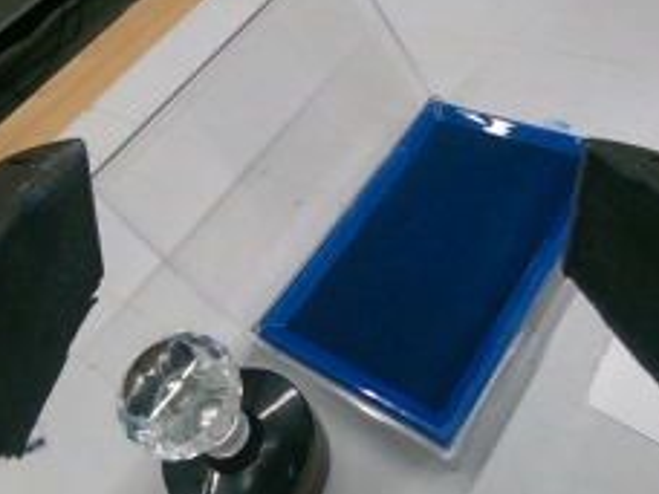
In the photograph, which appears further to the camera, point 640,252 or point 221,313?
point 221,313

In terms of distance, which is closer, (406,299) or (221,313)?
(406,299)

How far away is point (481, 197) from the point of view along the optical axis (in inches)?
9.70

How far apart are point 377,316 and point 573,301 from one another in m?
0.070

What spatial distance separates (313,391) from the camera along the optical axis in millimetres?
234

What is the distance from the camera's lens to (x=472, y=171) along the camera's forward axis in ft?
0.837

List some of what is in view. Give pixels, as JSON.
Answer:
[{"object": "stamp", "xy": [224, 440]}]

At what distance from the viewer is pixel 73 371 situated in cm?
26.9

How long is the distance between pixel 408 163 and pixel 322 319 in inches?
3.12

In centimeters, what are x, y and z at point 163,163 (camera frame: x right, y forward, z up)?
(-5.9, 21.6, 3.0)

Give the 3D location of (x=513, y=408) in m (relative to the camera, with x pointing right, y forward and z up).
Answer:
(0.060, 0.211, -0.053)

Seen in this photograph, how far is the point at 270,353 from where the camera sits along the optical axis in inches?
9.78

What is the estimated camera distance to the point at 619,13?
1.005 feet

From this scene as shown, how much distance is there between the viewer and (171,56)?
1.295 feet

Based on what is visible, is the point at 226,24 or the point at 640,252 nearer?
the point at 640,252

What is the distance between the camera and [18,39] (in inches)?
69.71

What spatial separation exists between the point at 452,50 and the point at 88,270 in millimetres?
270

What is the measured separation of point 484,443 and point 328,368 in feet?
0.184
